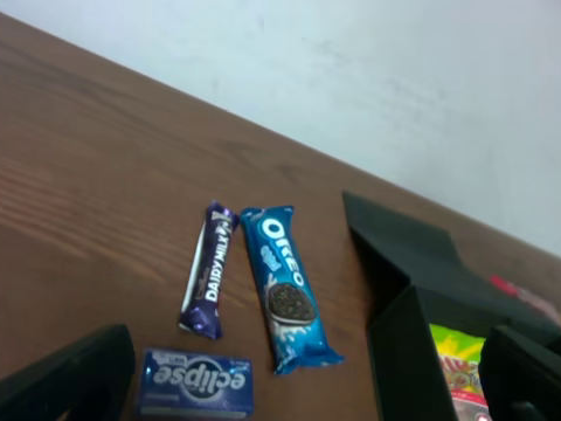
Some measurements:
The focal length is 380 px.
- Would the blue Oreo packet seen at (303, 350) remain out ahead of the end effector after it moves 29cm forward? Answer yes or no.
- No.
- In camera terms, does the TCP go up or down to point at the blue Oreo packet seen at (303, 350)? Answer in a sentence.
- Head down to aim at the blue Oreo packet seen at (303, 350).
